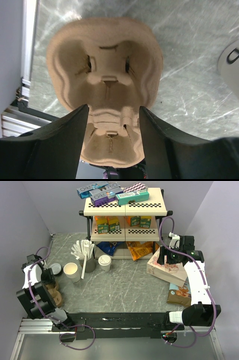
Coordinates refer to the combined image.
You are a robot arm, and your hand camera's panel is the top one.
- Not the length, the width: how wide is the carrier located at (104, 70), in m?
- Roughly 0.105 m.
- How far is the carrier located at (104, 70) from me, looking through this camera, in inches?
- Roughly 7.1 in from the viewpoint.
